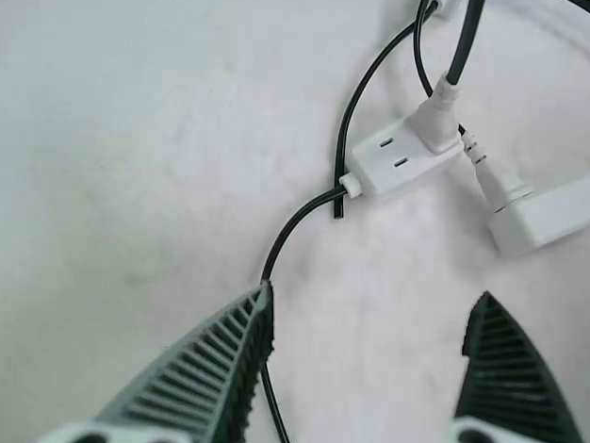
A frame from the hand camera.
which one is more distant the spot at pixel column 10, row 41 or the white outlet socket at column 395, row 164 The spot at pixel column 10, row 41
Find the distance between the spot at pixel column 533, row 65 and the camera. 0.221 m
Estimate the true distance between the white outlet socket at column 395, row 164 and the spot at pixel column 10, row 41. 0.234 m
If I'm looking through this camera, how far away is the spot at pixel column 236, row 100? 0.228 m
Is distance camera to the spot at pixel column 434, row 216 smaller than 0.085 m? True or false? False
